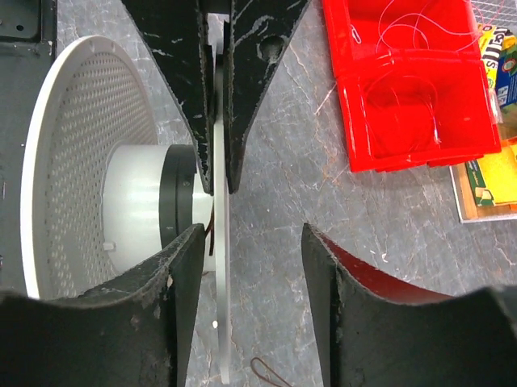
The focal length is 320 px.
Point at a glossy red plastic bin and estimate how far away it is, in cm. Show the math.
Location: (414, 88)
Opposite edges: (338, 90), (483, 65)
Span in pixels = √((483 − 338)² + (90 − 65)²) = 147 px
Physical span ≈ 18.2 cm
Distance from the camera = focal length × physical span / span in pixels = 320 × 18.2 / 147 = 39.6 cm
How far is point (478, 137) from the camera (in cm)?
39.4
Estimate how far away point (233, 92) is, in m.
0.10
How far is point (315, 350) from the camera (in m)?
0.36
